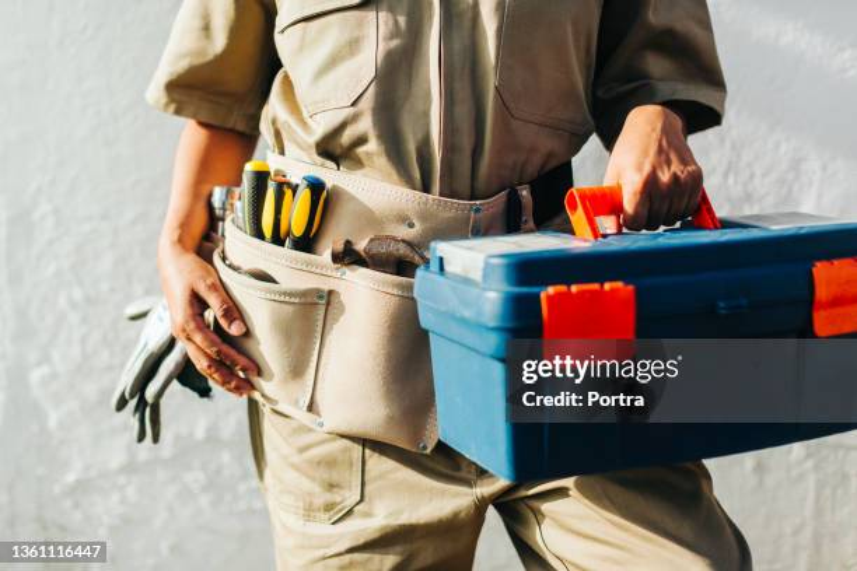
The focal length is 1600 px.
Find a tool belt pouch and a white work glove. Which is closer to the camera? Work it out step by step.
Tool belt pouch: pixel (346, 314), depth ≈ 154.0 cm
White work glove: pixel (154, 368), depth ≈ 177.5 cm
Compare the depths: 154.0 < 177.5
Closer to the camera: tool belt pouch
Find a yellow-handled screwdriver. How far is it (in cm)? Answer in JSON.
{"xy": [307, 213], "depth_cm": 154.2}
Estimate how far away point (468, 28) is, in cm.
150.8
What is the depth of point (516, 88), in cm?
150.4
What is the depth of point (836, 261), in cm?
131.6
